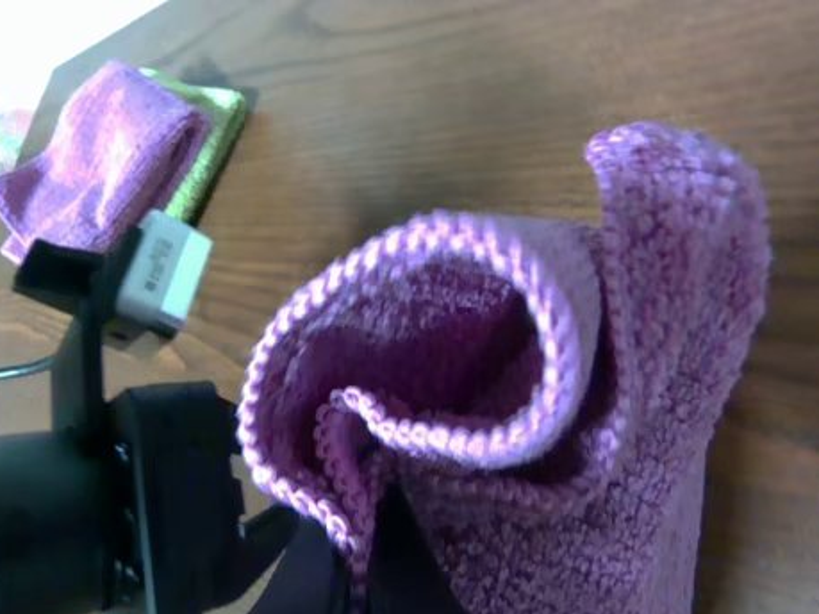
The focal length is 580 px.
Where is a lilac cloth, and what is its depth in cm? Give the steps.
Pixel: (70, 199)
Endpoints: (14, 261), (171, 93)
Size in pixels = sqrt((171 - 14)^2 + (261 - 93)^2) = 230 px
True size ≈ 15.3 cm
Distance = focal length * true size / size in pixels = 580 * 15.3 / 230 = 38.6 cm
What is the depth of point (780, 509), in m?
0.156
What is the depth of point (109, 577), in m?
0.157
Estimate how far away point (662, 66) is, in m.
0.214
